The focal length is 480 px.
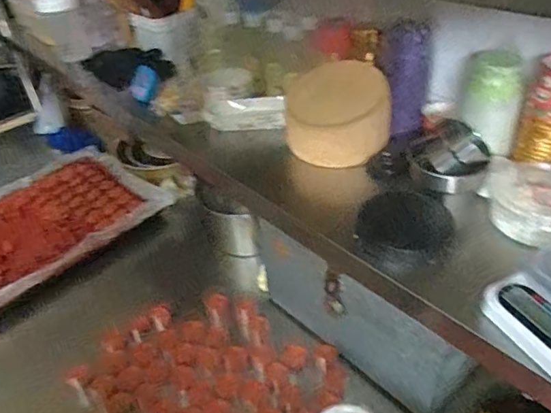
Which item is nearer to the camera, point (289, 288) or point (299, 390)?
point (299, 390)

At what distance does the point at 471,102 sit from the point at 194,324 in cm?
58.3

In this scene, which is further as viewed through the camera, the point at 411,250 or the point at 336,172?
the point at 336,172

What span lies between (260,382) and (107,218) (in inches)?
22.35

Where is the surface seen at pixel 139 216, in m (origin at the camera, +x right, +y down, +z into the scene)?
(-0.306, 0.023, 1.076)

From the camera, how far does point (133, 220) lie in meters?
1.07

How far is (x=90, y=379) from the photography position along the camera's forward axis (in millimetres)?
786

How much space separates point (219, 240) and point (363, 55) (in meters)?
0.49

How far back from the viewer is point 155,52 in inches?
39.51

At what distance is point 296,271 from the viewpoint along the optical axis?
1008mm

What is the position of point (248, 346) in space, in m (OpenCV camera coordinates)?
(-0.047, 0.241, 0.822)

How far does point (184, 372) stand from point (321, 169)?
409mm

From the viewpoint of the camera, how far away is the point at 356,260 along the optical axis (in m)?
0.56

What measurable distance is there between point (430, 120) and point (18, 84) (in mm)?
1476

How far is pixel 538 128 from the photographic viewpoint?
0.57 metres

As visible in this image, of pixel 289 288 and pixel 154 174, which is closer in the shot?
pixel 289 288

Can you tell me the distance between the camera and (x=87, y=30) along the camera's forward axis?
1103 mm

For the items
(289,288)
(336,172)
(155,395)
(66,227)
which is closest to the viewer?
(336,172)

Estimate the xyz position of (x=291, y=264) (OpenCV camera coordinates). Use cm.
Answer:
(3.4, 12.2, 100.8)

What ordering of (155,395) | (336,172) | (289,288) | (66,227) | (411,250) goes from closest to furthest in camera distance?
(411,250) < (336,172) < (155,395) < (289,288) < (66,227)

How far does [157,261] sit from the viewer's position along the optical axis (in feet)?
3.74

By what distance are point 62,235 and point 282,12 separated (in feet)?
2.30

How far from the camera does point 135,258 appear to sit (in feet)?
3.68
